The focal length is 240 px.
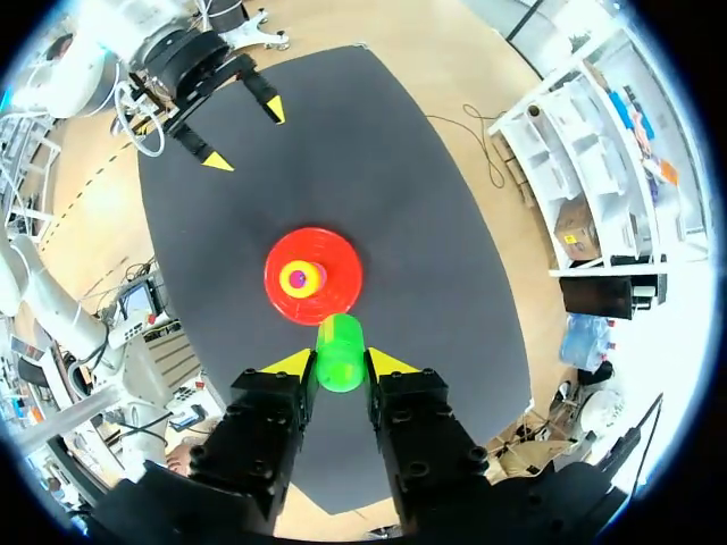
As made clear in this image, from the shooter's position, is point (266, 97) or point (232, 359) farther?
point (232, 359)

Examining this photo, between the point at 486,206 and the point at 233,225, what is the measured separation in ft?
4.53

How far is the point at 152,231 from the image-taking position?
15.41 inches

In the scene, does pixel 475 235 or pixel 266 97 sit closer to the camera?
pixel 266 97

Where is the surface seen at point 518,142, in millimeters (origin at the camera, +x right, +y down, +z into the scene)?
(1094, -793, 1111)

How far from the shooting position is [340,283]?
1.335 ft

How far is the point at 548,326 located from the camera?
1.27 meters

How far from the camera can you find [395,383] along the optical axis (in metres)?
0.08

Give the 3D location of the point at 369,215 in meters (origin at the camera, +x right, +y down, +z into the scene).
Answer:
(0.039, -0.093, 0.439)

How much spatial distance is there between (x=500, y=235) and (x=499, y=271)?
100.8 centimetres

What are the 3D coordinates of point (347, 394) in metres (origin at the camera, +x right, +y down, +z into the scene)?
(-0.004, 0.256, 0.426)

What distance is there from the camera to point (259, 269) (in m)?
0.42

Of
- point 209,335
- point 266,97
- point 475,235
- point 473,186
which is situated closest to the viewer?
point 266,97

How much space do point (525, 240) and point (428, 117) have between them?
1013 mm

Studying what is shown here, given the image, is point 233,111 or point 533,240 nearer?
point 233,111

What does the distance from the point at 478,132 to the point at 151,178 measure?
5.731ft

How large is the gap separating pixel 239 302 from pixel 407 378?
39.6 centimetres

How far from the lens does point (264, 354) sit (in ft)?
1.35

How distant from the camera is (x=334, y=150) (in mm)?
436

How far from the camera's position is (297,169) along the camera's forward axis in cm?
42.8

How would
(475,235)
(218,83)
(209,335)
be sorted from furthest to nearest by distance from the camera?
(475,235)
(209,335)
(218,83)

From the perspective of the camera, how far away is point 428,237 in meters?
0.45
